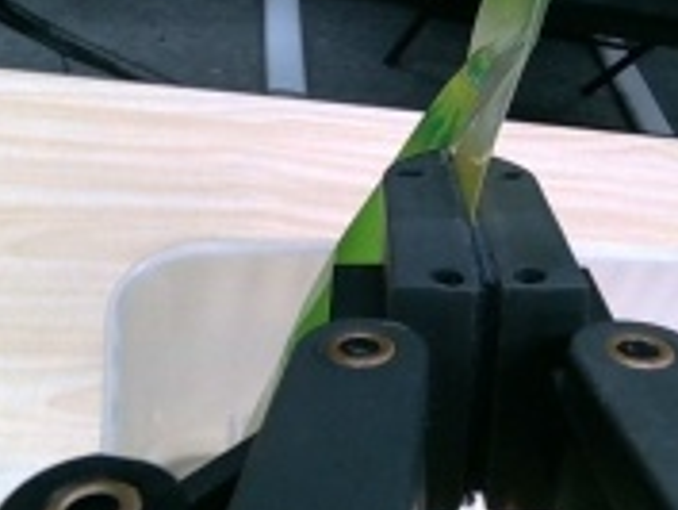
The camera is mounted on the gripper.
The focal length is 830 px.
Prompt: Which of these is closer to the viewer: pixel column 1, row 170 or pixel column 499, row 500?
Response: Pixel column 499, row 500

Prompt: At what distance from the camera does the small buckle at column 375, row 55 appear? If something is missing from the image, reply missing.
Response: missing

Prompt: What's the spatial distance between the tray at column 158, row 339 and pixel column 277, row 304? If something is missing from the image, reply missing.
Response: 0.034 meters

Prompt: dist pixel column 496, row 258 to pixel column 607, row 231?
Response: 0.338 meters

